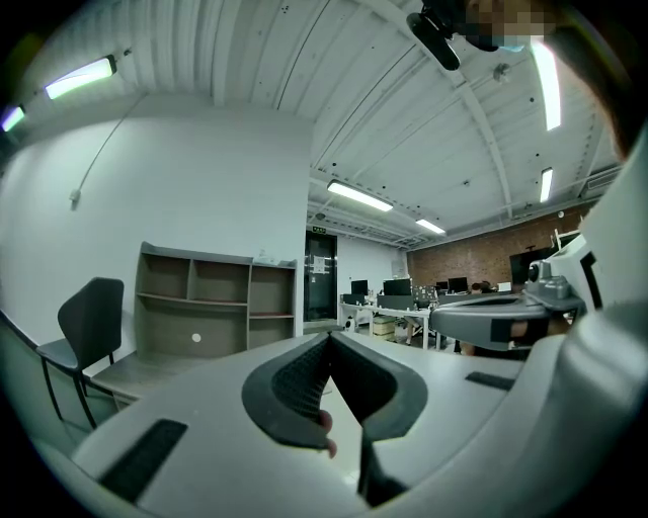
The surface at (x=390, y=272) sits 4.8 meters from the camera.
The surface at (x=463, y=196) sits 2.4 meters from the camera.
The surface at (x=325, y=322) sits 3.7 meters from the camera.
The surface at (x=362, y=187) sits 2.5 meters from the camera.
The surface at (x=230, y=232) sits 0.8 meters from the camera.
The surface at (x=322, y=160) sits 2.0 meters from the camera.
The Euclidean distance from the surface at (x=362, y=187) to the surface at (x=463, y=196) measures 2.2 meters.
The distance from the camera to the surface at (x=444, y=276) comes out to 4.0 meters.
